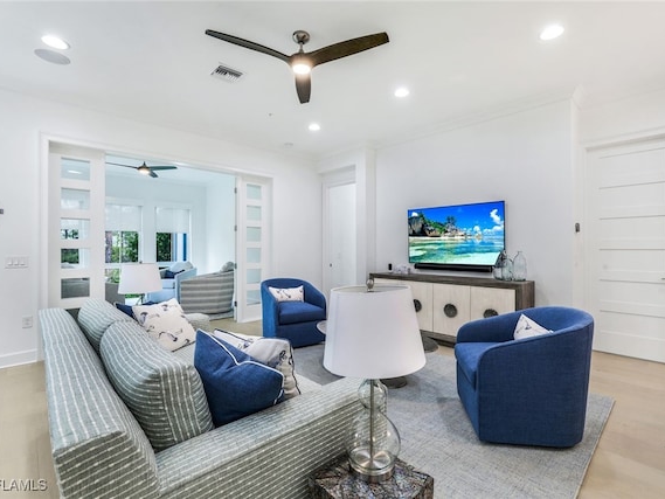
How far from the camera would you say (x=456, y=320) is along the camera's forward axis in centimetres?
380

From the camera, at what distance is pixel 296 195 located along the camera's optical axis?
5778 millimetres

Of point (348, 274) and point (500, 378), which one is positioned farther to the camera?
point (348, 274)

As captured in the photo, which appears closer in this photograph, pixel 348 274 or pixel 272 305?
pixel 272 305

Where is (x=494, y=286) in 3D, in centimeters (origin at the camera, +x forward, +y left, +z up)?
(346, -170, -39)

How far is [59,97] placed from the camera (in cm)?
359

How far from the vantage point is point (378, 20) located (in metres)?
2.38

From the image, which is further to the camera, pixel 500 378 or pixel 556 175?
pixel 556 175

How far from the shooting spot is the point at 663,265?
3.24 metres

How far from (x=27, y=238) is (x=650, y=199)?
6.33m

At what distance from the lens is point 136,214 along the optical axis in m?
7.77

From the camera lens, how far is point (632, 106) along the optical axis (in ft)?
10.9

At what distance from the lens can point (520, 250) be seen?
3722 millimetres

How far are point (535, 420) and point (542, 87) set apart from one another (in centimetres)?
313

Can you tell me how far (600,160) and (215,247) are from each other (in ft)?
24.6

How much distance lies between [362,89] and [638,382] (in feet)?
12.0

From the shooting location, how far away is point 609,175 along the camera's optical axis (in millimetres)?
3517

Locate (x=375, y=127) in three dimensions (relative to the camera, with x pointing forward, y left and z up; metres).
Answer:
(4.54, -0.59, 1.65)

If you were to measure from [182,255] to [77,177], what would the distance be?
485cm

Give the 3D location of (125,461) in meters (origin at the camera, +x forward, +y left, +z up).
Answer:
(0.83, 0.51, -0.52)

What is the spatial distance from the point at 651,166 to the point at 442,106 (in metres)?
2.17

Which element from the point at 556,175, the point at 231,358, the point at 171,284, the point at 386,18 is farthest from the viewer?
the point at 171,284

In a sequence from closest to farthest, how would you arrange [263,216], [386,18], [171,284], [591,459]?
[591,459], [386,18], [263,216], [171,284]
